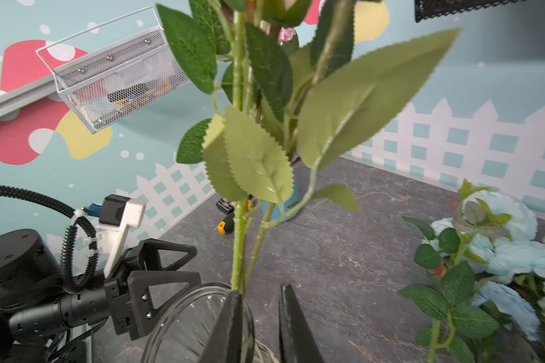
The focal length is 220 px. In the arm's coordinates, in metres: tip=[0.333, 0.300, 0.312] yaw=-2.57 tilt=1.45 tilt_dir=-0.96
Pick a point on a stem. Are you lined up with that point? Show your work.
Stem: pixel (436, 322)
Going straight down, the gripper lands: below the picture
Gap right in the picture: about 0.149 m
Gap up in the picture: about 0.090 m
Picture right, in the arm's axes = (cos(yaw), sin(yaw)) = (cos(-2.57), sin(-2.57)) = (-0.841, -0.541)
Picture up, in the arm's axes = (-sin(yaw), cos(yaw)) = (0.541, -0.841)
Move = gap right * picture right + gap up * picture up = 0.149 * (-0.841, -0.541) + 0.090 * (0.541, -0.841) = (-0.077, -0.156) m
Goal = tip + move = (0.333, 0.300) + (-0.077, -0.156) = (0.256, 0.144) m
Length of the move = sqrt((-0.077)^2 + (-0.156)^2) = 0.174 m
Lined up (within 0.02 m)? 0.174 >= 0.02, so no
